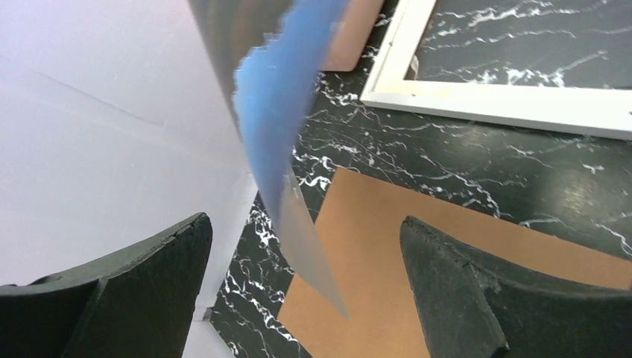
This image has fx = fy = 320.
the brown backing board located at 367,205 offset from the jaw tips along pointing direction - 22.2 centimeters
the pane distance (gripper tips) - 43.4 centimeters
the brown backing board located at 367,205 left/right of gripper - Right
